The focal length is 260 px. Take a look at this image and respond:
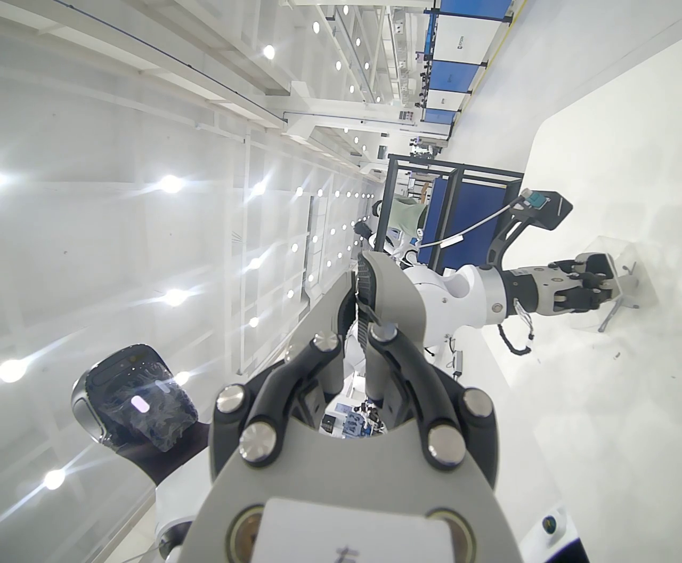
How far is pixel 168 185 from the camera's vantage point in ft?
9.936

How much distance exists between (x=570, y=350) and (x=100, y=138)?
3.833 metres

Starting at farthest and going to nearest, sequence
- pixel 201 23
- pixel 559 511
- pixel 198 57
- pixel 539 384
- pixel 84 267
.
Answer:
pixel 198 57
pixel 201 23
pixel 84 267
pixel 559 511
pixel 539 384

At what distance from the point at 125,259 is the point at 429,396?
3751mm

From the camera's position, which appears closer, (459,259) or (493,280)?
(493,280)

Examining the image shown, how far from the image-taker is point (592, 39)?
1.556 m

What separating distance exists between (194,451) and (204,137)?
13.219 feet

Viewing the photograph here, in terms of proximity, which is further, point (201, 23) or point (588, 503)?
point (201, 23)

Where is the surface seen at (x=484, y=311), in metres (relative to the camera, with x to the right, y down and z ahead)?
(0.161, 0.049, 0.300)

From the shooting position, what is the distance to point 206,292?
3.928 m

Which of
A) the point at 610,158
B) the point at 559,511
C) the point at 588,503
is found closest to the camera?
the point at 588,503

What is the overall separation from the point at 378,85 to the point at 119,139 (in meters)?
6.033

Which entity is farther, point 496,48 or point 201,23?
point 496,48

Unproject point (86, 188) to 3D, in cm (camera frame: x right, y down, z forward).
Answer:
(-260.3, -80.7, 230.9)

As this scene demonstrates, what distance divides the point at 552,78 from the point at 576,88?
555 mm

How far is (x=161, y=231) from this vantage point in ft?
10.162

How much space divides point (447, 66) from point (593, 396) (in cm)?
615.3

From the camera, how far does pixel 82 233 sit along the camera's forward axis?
235.4cm

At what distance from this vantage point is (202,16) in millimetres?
2656

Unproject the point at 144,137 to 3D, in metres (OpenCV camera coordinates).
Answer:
(-2.351, -1.528, 2.757)

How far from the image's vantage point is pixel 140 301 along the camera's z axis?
3028mm

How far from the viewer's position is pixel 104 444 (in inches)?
17.50

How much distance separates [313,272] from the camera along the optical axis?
21.801ft
